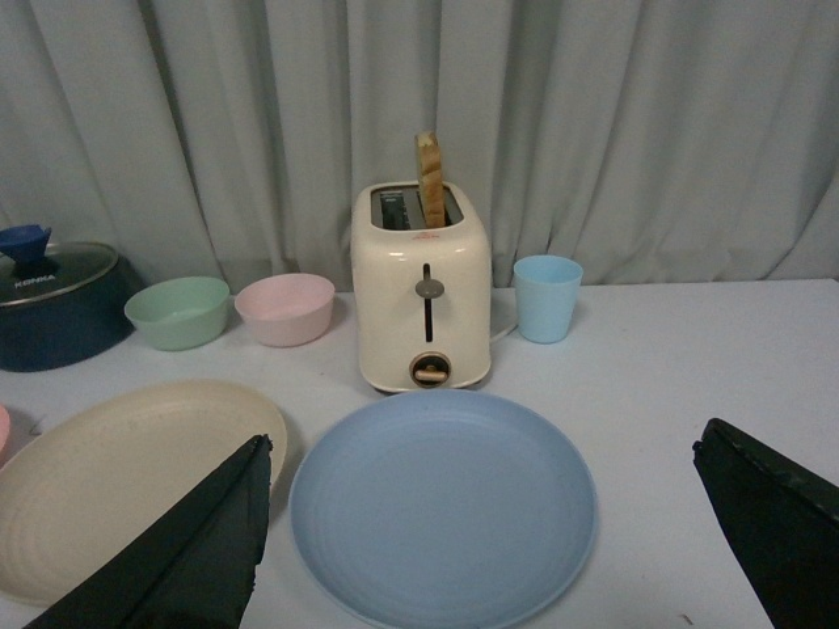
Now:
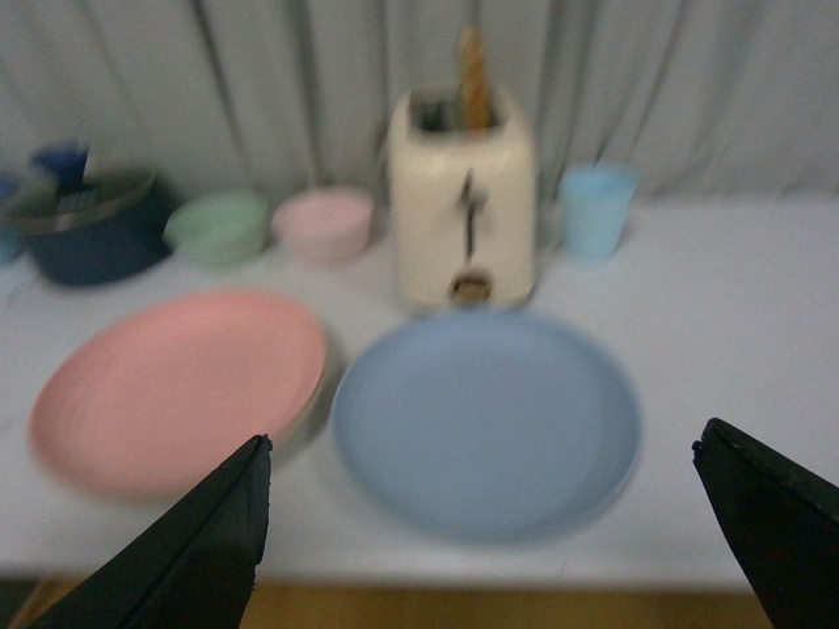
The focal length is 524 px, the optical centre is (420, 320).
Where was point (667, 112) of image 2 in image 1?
[608, 208]
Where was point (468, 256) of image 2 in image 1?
[427, 341]
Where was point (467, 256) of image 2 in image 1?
[425, 341]
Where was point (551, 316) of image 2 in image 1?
[507, 398]
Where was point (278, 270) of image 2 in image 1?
[239, 353]
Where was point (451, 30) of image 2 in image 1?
[410, 133]
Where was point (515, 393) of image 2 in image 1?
[474, 477]
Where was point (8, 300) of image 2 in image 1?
out of view
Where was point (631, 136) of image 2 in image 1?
[576, 229]
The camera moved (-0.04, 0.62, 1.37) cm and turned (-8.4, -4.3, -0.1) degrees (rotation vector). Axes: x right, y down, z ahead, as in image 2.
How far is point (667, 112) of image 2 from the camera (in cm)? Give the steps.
Match in image 1: (608, 208)
Lens distortion: small
With the camera's turn undone = (608, 208) rotated by (8.4, 4.3, 0.1) degrees = (664, 120)
Disparity in y = 120 - 112 = 8 px, too small to triangulate
Depth: about 58.9 cm
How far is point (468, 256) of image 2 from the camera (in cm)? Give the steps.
Match in image 1: (427, 341)
Lens distortion: small
With the camera's turn undone = (427, 341) rotated by (8.4, 4.3, 0.1) degrees = (467, 264)
Disparity in y = 264 - 256 = 8 px, too small to triangulate
Depth: about 46.0 cm
